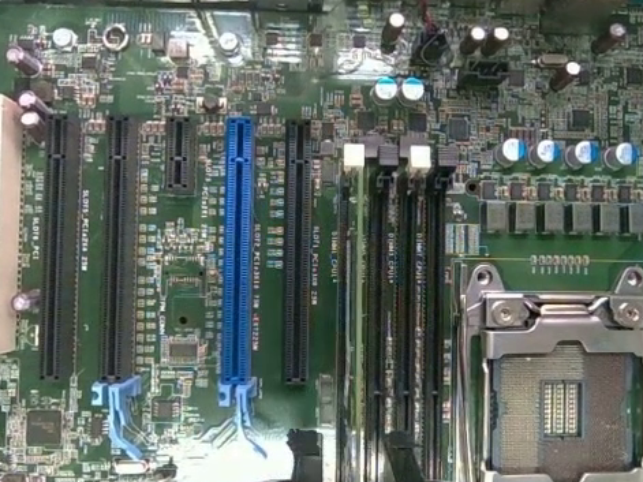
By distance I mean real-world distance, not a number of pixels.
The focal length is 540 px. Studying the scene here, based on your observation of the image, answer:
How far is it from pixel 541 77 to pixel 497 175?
0.04 m

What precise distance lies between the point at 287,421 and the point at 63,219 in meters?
0.10

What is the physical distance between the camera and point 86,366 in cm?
18.6

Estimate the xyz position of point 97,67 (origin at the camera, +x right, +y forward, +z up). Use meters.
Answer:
(-0.080, 0.192, 0.062)

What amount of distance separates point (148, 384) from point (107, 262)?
0.147ft

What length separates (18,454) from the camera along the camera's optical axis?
0.18 metres

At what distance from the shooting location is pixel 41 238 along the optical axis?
0.19 m

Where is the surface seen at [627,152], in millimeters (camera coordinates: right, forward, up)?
(109, 189, 32)

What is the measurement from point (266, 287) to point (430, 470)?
0.09m

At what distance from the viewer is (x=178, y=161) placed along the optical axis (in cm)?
18.3

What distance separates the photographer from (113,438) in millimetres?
170

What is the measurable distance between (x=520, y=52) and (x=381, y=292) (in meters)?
0.10

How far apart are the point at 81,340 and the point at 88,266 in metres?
0.03

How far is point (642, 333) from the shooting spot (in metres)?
0.19

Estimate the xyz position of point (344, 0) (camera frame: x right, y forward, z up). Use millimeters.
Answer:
(8, 196, 88)

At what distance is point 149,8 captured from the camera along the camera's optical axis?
19.4 centimetres

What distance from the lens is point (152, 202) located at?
7.49 inches

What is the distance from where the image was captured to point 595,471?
0.19m
